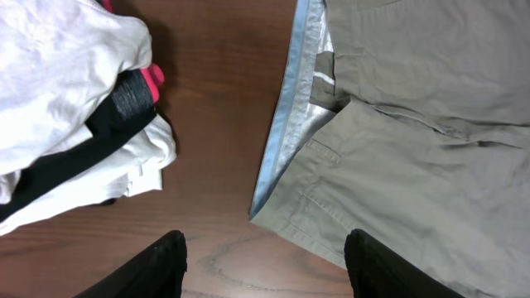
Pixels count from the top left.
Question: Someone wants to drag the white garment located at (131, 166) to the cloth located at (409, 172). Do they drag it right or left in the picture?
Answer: Right.

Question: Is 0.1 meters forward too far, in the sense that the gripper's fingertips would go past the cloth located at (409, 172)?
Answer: No.

